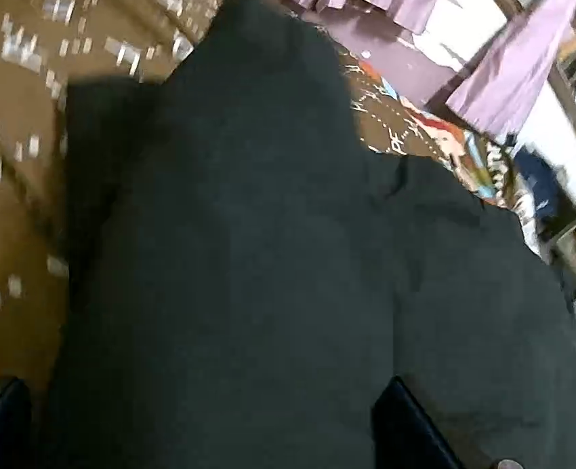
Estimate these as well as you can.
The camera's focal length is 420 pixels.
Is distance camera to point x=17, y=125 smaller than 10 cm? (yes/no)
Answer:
No
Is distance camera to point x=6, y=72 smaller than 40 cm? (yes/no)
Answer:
Yes
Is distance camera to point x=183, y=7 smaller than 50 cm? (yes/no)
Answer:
Yes
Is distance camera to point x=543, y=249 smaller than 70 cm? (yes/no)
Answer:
No
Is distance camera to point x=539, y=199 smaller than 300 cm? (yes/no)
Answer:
Yes
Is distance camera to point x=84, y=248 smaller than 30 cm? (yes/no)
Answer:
Yes
